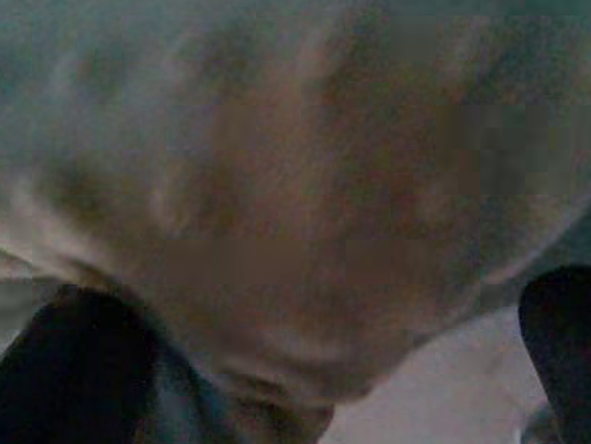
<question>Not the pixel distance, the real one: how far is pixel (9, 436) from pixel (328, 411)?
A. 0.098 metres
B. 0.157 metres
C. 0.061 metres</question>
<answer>C.</answer>
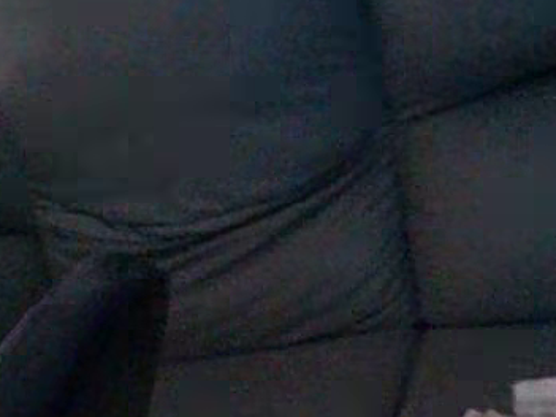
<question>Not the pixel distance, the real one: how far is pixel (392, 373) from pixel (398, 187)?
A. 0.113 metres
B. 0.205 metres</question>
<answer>B.</answer>
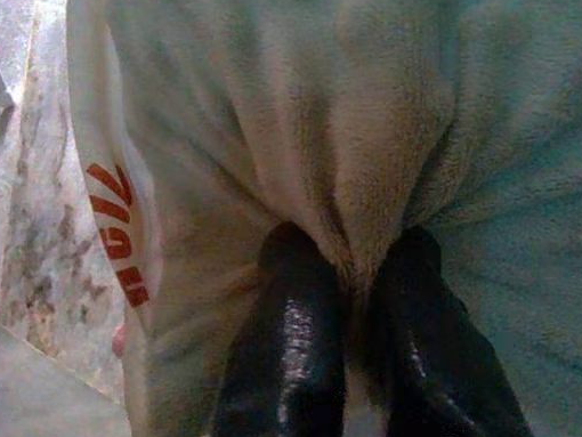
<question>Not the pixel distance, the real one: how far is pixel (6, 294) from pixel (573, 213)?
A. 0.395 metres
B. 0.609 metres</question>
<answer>B.</answer>
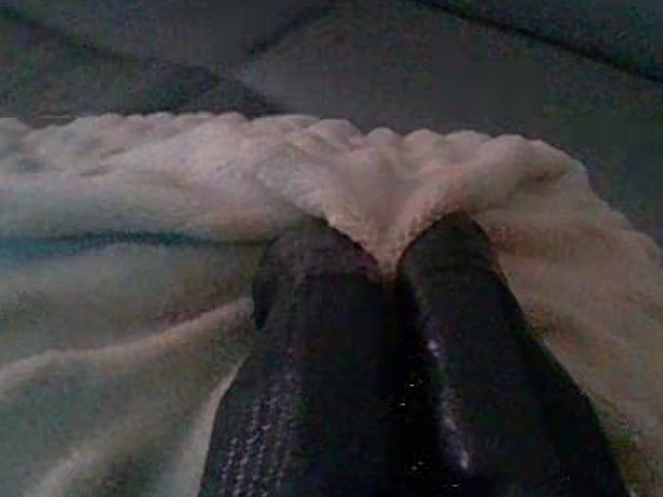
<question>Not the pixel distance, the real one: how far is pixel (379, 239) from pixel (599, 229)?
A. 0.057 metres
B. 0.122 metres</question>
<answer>A.</answer>
